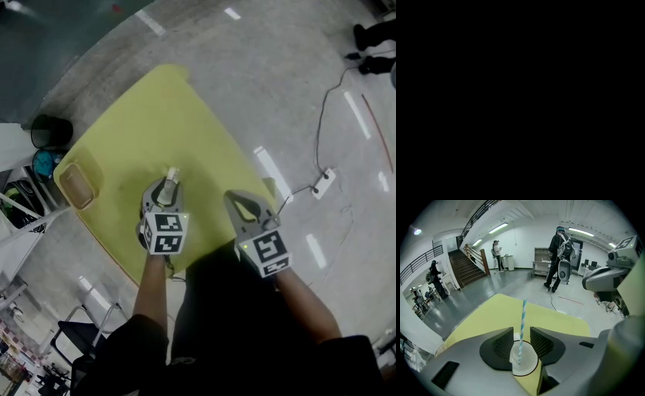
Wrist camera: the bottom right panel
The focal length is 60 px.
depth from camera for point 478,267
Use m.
2.46 metres
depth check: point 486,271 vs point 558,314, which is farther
Point 486,271
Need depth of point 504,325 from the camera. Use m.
0.24 metres
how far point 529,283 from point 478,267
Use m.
2.87 metres
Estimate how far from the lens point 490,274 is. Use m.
2.64 metres
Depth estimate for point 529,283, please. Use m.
2.12 metres
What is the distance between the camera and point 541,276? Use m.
2.60 metres
